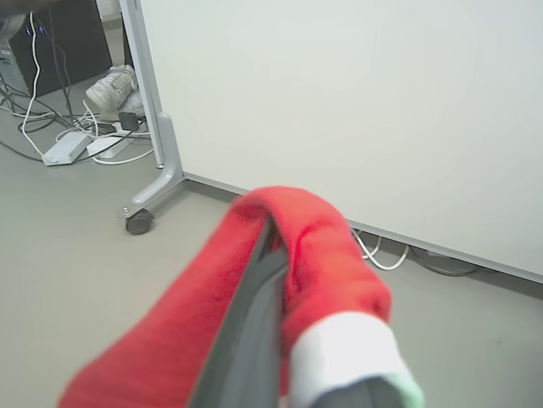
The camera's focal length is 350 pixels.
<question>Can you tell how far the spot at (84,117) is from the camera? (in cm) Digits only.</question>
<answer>136.3</answer>
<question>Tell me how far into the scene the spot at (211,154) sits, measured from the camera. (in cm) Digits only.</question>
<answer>85.5</answer>
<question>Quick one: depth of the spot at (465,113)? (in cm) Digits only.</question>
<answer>51.8</answer>
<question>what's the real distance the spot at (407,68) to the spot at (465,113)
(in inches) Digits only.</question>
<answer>4.6</answer>
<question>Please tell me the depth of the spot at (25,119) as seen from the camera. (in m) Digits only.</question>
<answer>1.438</answer>
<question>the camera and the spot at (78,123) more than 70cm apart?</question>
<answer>yes</answer>
